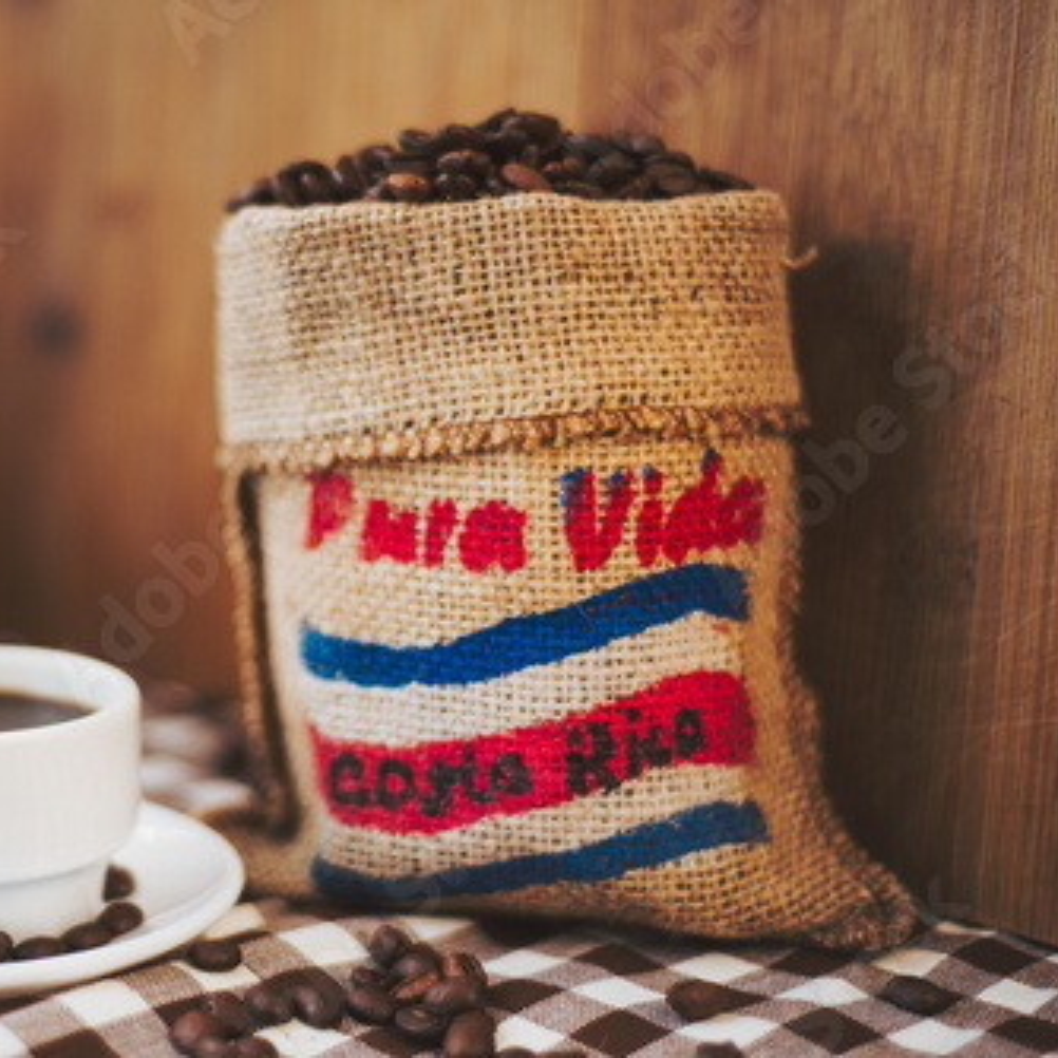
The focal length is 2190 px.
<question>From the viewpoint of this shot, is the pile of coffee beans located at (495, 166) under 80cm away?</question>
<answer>yes</answer>
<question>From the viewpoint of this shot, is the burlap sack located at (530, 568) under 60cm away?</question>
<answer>yes</answer>
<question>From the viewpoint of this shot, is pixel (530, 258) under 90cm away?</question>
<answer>yes</answer>
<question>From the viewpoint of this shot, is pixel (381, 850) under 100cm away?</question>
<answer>yes</answer>
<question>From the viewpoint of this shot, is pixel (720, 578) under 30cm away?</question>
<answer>no</answer>
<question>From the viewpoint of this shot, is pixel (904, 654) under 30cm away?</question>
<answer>no</answer>
